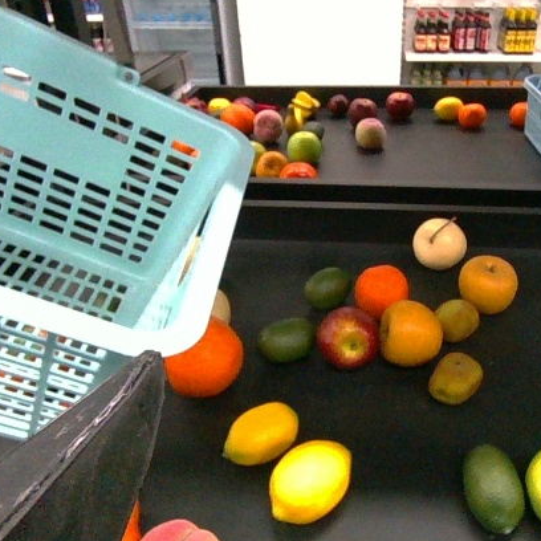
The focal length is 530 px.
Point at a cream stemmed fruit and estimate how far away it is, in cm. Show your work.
Position in the image: (439, 243)
Opposite edges: (413, 244), (466, 244)
Size in pixels = 466 − 413 = 53 px
Physical size ≈ 8.9 cm
Depth = focal length × physical size / size in pixels = 530 × 8.9 / 53 = 89.0 cm
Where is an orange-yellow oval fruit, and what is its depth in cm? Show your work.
Position in the image: (261, 432)
Opposite edges: (223, 453), (298, 416)
Size in pixels = √((298 − 223)² + (453 − 416)²) = 84 px
Physical size ≈ 8.8 cm
Depth = focal length × physical size / size in pixels = 530 × 8.8 / 84 = 55.5 cm
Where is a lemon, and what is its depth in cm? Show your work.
Position in the image: (310, 480)
Opposite edges: (310, 440), (310, 523)
Size in pixels = 523 − 440 = 83 px
Physical size ≈ 7.8 cm
Depth = focal length × physical size / size in pixels = 530 × 7.8 / 83 = 49.8 cm
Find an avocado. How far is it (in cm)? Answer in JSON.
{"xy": [492, 489], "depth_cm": 50.1}
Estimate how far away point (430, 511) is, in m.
0.528
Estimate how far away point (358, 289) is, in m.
0.792
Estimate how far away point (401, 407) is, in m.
0.639
